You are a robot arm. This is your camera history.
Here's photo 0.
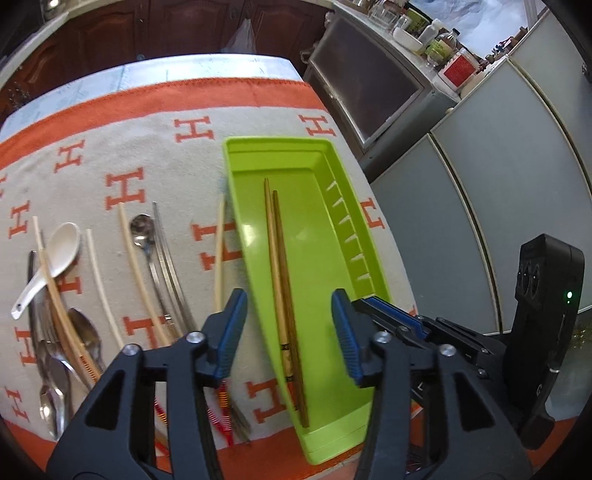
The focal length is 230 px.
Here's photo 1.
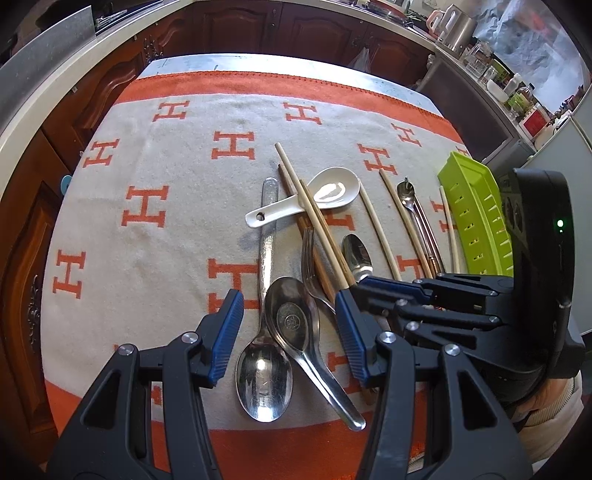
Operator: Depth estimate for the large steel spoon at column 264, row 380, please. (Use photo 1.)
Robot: 12.8 centimeters
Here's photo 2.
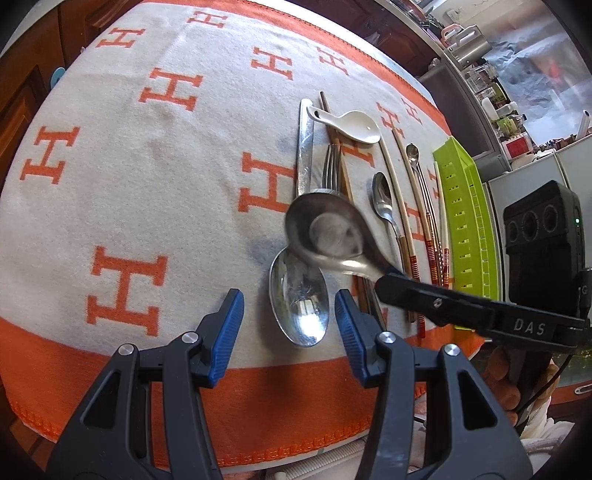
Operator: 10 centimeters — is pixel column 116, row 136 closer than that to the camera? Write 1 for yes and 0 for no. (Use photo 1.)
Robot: 0
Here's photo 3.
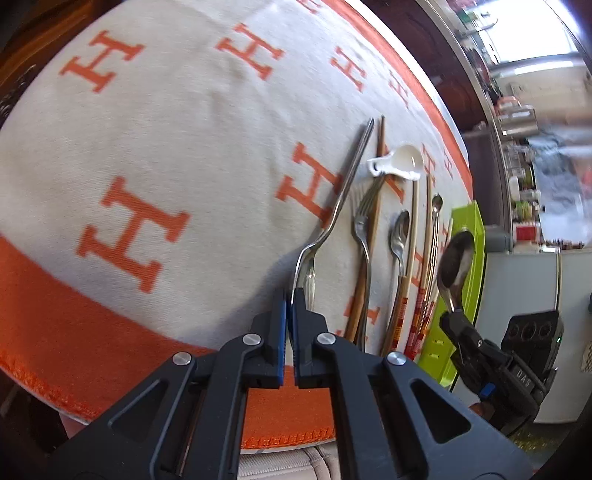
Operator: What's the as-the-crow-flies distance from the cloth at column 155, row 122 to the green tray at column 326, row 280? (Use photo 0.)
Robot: 27.5 centimeters
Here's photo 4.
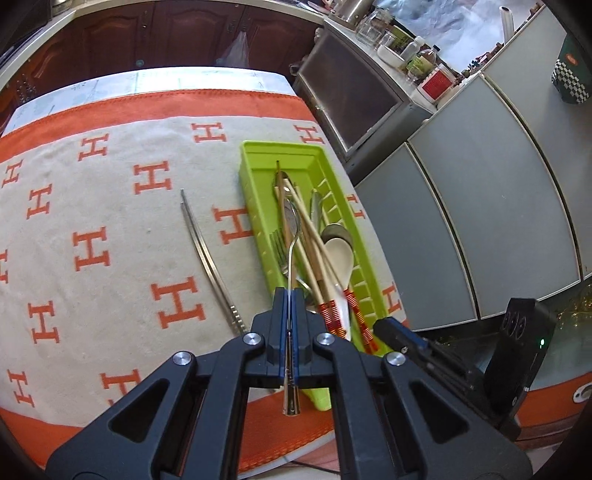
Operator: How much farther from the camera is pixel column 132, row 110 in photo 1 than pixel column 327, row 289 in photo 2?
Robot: 8.7 centimeters
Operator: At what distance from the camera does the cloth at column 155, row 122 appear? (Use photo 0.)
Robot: 22.3 centimeters
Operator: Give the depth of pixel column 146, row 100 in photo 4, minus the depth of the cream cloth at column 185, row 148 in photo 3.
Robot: 16.3 centimeters
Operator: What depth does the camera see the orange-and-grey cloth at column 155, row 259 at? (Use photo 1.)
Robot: 16.4 centimeters
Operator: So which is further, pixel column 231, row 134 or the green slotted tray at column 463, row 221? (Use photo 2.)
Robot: The green slotted tray at column 463, row 221
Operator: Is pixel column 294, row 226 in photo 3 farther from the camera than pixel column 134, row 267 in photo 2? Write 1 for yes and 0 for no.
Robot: 1
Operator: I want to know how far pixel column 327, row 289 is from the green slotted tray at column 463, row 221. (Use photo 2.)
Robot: 24.9 centimeters
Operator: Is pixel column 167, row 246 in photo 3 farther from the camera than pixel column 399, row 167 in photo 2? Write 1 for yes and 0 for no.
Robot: 0
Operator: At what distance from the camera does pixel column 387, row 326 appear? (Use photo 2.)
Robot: 17.4 centimeters
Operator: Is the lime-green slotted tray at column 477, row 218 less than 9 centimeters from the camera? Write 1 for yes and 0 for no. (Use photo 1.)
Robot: 0
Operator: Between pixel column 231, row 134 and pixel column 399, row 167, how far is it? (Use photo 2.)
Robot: 19.5 centimeters
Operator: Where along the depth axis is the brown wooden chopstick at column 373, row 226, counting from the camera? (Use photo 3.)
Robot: 17.4 centimeters
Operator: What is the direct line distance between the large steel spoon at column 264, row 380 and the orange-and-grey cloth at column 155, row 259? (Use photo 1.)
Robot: 12.7 centimeters
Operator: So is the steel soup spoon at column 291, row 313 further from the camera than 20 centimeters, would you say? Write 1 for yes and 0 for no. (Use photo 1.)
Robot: 0
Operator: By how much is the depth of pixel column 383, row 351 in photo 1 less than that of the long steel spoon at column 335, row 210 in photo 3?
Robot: 8.3 centimeters
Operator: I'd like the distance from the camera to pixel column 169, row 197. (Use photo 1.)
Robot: 18.9 centimeters
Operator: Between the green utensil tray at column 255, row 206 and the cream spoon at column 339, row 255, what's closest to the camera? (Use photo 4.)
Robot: The green utensil tray
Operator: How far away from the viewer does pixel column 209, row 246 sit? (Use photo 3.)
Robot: 11.1 centimeters
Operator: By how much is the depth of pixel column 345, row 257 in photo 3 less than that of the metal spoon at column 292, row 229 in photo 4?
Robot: 9.6 centimeters
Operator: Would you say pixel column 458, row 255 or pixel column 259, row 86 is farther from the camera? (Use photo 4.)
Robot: Pixel column 458, row 255
